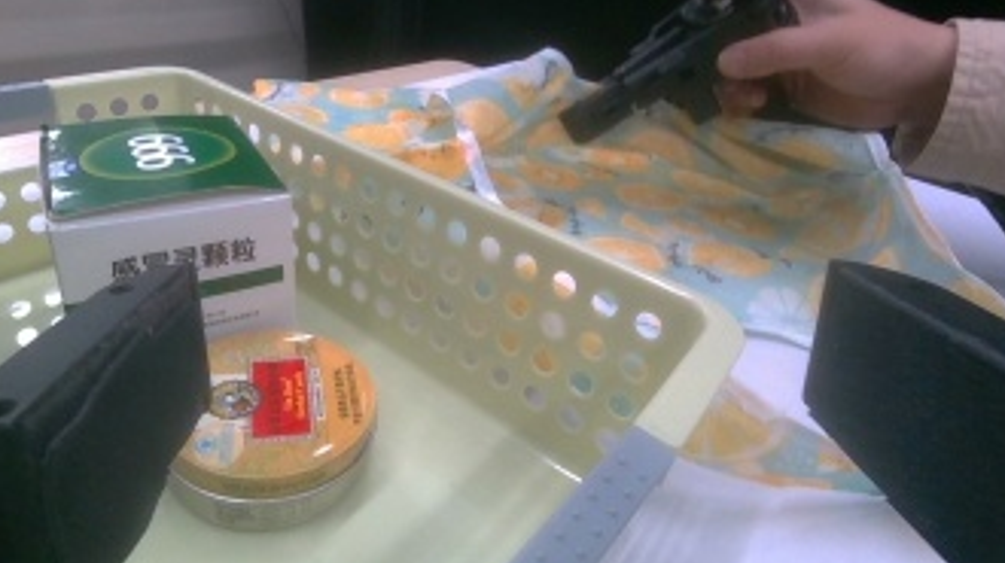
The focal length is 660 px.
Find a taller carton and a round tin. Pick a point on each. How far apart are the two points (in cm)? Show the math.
Taller carton: pixel (159, 184), depth ≈ 22.1 cm
Round tin: pixel (269, 464), depth ≈ 19.7 cm
Offset in the image plane ≈ 9.6 cm
Depth offset = 22.1 - 19.7 = 2.4 cm
Straight-line distance = √(offset in the image plane² + depth offset²) = √(9.6² + 2.4²) = 9.9 cm
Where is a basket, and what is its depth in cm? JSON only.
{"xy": [534, 348], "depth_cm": 23.1}
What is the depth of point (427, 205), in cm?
24.6
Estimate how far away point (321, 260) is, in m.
0.296
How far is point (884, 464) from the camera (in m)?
0.081
